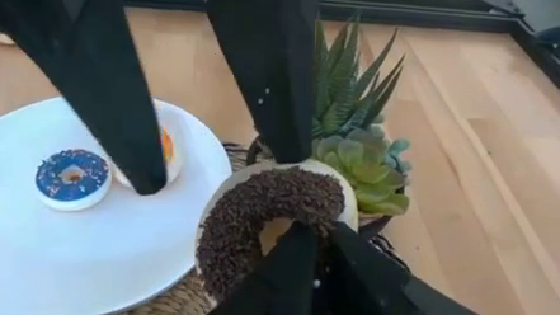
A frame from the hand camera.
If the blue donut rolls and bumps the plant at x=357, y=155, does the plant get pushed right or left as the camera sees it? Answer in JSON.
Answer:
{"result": "right"}
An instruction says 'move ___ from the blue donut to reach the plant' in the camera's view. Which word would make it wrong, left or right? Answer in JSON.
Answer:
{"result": "left"}
